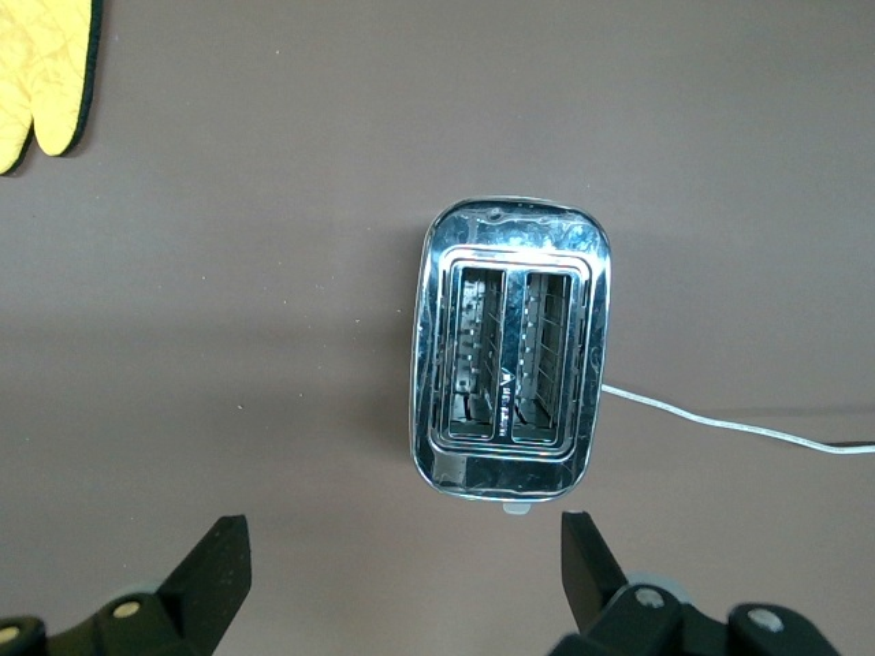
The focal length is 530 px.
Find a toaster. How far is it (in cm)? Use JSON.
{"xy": [509, 358], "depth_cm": 42.8}
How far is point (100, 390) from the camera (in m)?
0.618
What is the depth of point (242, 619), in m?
0.653
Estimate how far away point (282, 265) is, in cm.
60.0
